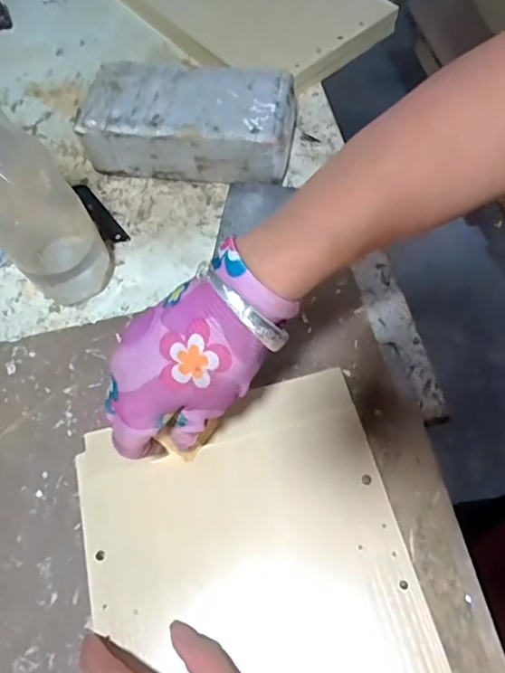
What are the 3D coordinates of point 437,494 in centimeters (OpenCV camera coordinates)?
(13.5, 11.5, 38.8)

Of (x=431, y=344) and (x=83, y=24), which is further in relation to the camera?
(x=431, y=344)

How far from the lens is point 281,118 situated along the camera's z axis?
512 mm

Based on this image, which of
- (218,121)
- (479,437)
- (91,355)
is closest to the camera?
(91,355)

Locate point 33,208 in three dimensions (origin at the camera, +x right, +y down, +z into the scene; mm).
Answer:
(-162, -95, 393)

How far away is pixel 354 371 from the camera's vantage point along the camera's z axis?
435mm

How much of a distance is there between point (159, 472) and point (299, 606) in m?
0.12

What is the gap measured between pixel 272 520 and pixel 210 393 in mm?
111

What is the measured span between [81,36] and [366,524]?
2.283ft

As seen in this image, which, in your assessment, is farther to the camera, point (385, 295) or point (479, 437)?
point (479, 437)

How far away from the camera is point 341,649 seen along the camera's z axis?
0.31 metres

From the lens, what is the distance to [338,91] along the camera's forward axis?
73.06 inches

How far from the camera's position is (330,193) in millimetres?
274

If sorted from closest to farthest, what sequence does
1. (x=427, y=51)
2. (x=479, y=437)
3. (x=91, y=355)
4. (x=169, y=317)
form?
(x=169, y=317) → (x=91, y=355) → (x=479, y=437) → (x=427, y=51)

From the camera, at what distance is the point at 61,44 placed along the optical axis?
697mm

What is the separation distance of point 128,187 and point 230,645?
442 mm

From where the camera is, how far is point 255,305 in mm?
269

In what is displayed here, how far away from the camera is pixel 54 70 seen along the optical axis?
2.201 ft

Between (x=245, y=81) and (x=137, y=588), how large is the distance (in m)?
0.46

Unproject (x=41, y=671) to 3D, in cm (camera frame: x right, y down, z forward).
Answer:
(-14.1, 22.4, 35.6)

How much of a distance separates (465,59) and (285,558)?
0.31 meters

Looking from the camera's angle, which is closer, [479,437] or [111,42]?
[111,42]

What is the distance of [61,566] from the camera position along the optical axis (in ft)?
1.26
